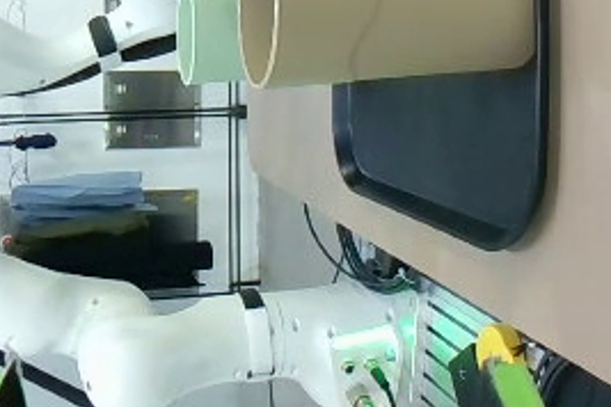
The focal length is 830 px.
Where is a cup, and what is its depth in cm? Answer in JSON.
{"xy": [339, 8], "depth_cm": 40.3}
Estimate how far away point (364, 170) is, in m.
0.71
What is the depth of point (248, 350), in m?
0.97
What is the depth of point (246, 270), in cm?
463.5
